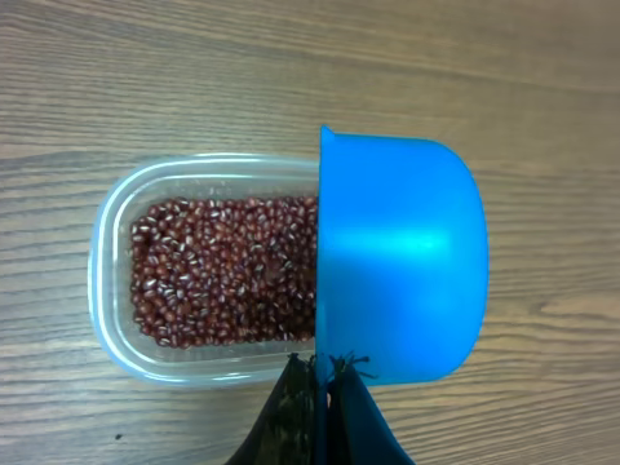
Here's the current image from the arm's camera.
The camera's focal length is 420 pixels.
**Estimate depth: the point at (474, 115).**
I'd say 35.7 cm.

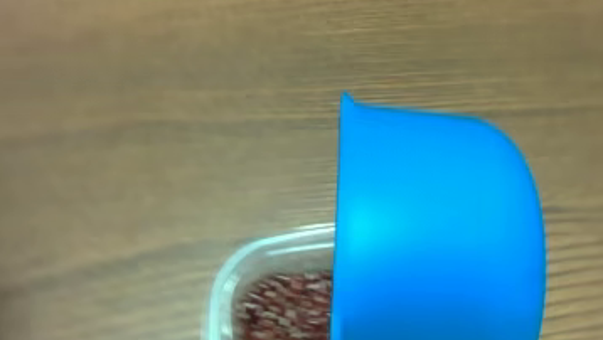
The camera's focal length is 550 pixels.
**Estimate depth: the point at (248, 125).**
I'd say 42.2 cm.

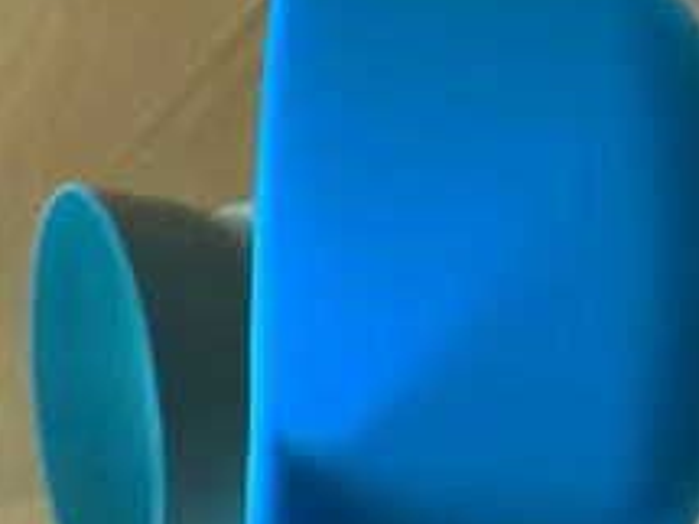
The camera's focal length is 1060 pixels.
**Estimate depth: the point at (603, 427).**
I'd say 10.2 cm.

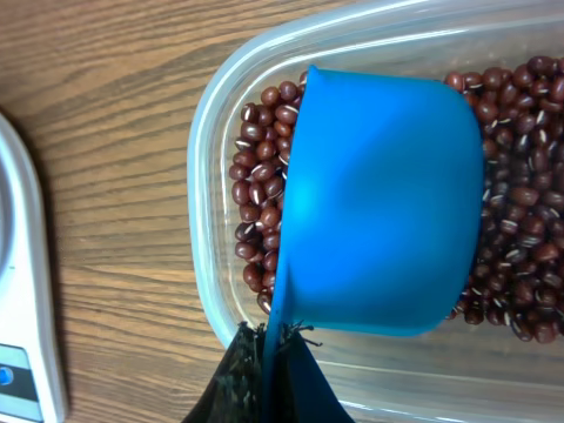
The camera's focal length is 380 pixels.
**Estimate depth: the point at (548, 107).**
I'd say 12.3 cm.

